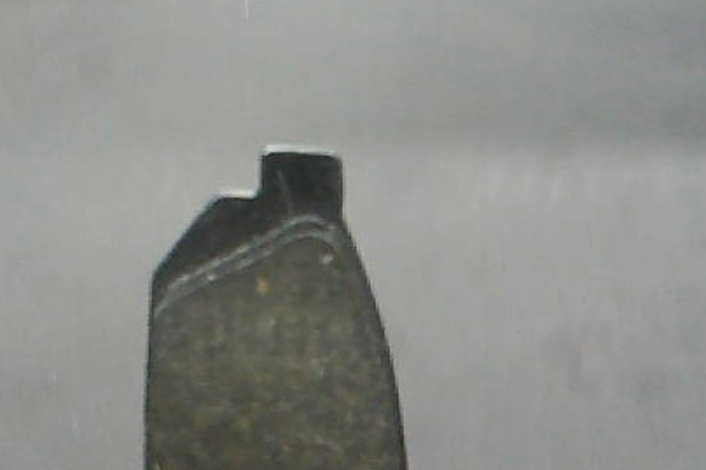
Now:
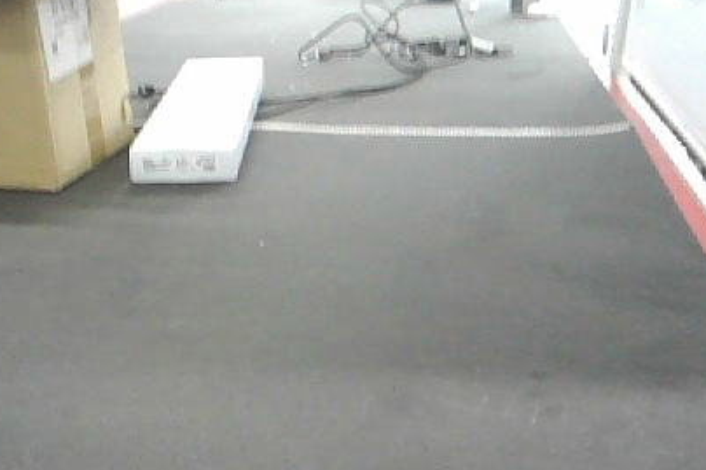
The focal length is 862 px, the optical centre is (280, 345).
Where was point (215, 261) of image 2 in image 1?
[194, 28]
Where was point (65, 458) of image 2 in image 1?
[43, 260]
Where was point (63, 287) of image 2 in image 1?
[25, 66]
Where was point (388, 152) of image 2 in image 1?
out of view
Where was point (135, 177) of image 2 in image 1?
out of view
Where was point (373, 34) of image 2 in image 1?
out of view
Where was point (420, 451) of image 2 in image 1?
[429, 235]
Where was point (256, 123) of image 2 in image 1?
out of view
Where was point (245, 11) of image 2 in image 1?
out of view
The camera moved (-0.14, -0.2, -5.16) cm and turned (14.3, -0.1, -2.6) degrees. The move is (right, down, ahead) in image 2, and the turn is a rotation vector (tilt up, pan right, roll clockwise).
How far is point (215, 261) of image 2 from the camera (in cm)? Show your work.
In image 1: (194, 28)
Lens distortion: small
With the camera's turn undone = (194, 28) rotated by (-14.3, 0.1, 2.6) degrees = (209, 253)
Parallax in y = 253 − 261 = -8 px, too small to triangulate
Estimated depth ≈ 90.7 cm
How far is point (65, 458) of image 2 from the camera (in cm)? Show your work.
In image 1: (43, 260)
Lens distortion: small
With the camera's turn undone = (43, 260) rotated by (-14.3, 0.1, 2.6) degrees = (43, 466)
Parallax in x = 43 − 65 = -22 px
Pixels from centre = 43 − 280 = -237 px
Depth = (focal length × move right − pixels from centre × move ahead) ÷ parallax = (862 × (-0.14) − (-237) × (-5.16)) ÷ (-22) = (-120.68 − 1222.92) ÷ (-22) = -1343.6 ÷ (-22) = 61.1 cm
